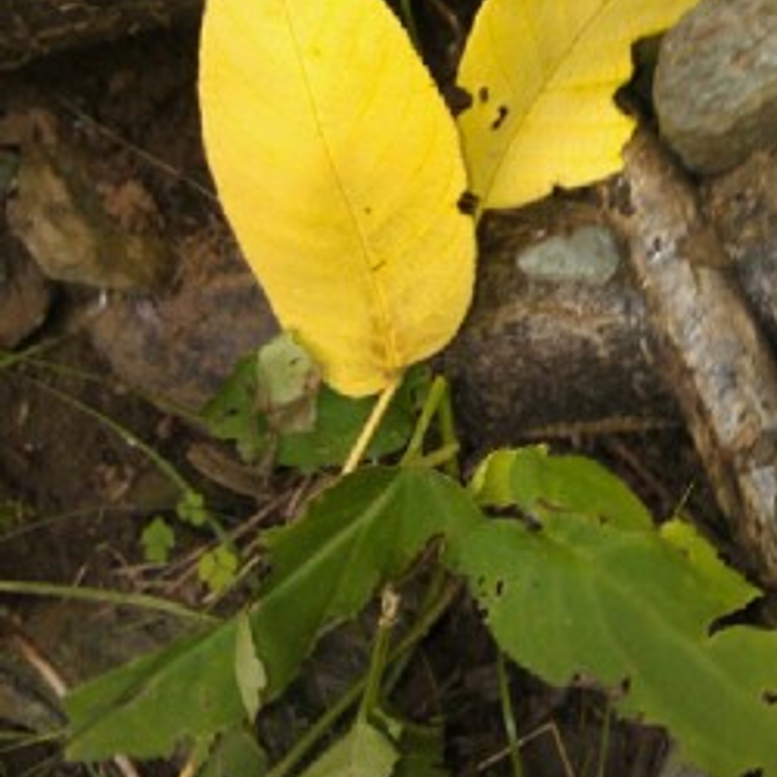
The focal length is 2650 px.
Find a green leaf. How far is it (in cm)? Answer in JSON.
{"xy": [278, 616], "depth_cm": 51.0}
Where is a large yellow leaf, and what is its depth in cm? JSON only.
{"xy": [331, 153], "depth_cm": 51.1}
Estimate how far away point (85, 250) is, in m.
0.591
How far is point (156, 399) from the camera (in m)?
0.593
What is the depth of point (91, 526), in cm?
59.7
